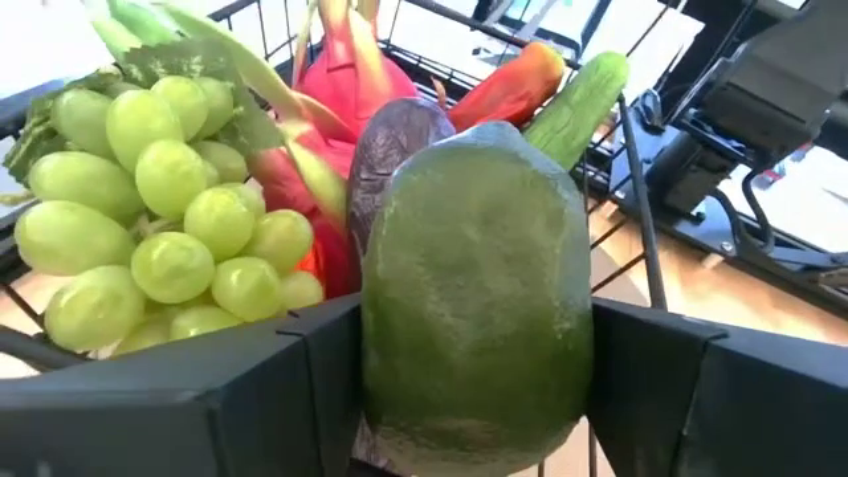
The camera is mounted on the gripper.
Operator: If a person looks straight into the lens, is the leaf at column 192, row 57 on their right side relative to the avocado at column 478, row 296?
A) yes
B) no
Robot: A
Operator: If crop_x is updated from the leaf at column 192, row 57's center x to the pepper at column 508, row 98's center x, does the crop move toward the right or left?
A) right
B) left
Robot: A
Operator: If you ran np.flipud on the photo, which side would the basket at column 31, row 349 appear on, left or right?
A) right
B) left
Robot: B
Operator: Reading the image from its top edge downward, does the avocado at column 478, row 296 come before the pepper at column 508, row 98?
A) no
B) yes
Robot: A
